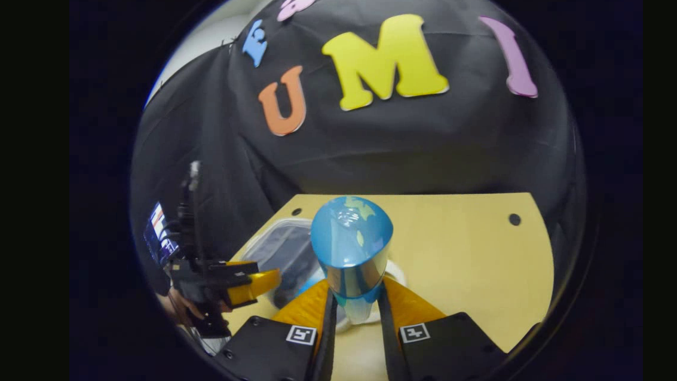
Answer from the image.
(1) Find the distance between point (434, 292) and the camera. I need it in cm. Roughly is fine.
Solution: 34 cm
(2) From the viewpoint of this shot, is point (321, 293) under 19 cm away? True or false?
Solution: true
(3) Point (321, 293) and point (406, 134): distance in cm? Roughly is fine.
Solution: 63 cm
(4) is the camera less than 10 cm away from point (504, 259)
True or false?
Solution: false
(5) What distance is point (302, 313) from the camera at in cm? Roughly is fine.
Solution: 8 cm
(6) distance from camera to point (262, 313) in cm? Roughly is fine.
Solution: 41 cm
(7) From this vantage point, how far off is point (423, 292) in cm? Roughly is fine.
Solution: 35 cm
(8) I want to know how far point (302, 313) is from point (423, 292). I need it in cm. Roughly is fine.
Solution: 38 cm
